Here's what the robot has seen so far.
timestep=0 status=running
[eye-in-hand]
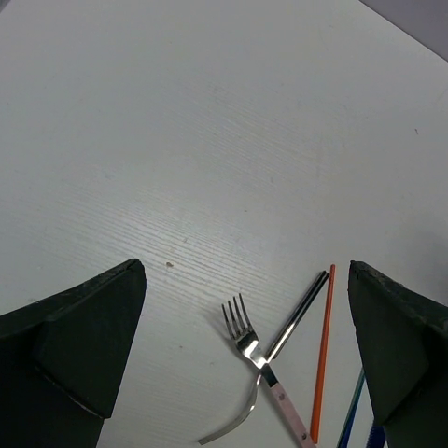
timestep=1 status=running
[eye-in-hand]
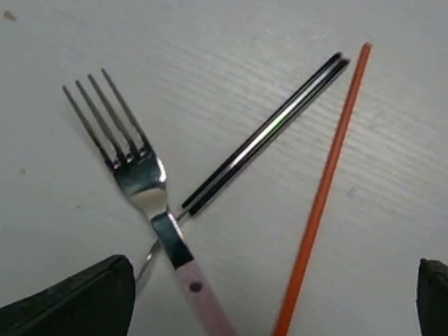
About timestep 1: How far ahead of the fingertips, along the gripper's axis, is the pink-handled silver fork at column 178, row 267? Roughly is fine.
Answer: 6 cm
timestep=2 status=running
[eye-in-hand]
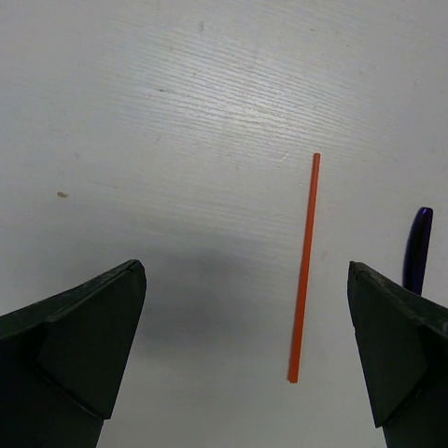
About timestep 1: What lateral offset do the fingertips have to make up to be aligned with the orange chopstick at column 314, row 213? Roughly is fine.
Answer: Right by 2 cm
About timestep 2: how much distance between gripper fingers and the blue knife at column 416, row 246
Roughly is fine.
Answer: 20 cm
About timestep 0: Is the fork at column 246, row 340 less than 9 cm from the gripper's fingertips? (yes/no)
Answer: No
